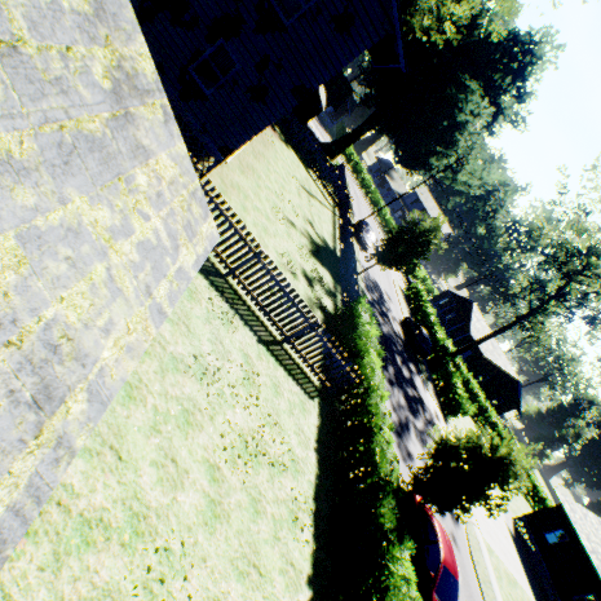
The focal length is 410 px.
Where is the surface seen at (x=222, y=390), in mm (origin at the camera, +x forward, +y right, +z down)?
(10470, -1986, 2306)

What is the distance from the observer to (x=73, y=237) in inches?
78.4

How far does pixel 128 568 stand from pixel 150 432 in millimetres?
2271

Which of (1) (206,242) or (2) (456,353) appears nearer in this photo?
(1) (206,242)

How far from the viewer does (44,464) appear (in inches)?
61.9

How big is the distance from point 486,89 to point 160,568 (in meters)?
58.5

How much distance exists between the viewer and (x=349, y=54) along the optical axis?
1388 centimetres

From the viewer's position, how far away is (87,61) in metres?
2.41

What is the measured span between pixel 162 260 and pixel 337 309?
19.4 metres

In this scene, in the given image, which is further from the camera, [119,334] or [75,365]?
[119,334]

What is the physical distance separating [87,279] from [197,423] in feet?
25.3

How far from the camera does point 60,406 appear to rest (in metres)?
1.70

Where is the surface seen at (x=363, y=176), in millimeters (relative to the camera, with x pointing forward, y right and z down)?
(74201, 11200, -22099)

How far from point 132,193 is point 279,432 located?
10.1 metres

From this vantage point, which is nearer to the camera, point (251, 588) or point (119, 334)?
point (119, 334)

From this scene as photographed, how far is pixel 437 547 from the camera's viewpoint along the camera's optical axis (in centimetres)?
1373

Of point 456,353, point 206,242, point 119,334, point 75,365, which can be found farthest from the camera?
point 456,353

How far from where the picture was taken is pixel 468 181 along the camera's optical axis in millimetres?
54210

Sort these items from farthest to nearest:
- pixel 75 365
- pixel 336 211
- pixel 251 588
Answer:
pixel 336 211, pixel 251 588, pixel 75 365

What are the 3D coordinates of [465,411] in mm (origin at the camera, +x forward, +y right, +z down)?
(34600, 13673, 9217)

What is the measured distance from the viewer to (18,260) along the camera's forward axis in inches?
65.0

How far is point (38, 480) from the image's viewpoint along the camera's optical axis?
1531 mm

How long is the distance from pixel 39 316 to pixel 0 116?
854mm
